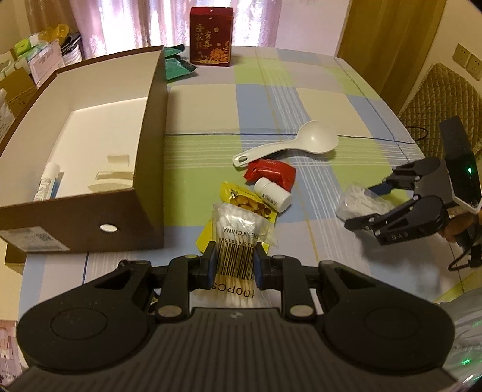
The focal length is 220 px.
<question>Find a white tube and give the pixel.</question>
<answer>48,181</answer>
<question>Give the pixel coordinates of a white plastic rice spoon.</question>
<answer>288,145</answer>
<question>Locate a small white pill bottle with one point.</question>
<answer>272,194</answer>
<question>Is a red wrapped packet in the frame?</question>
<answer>Yep.</answer>
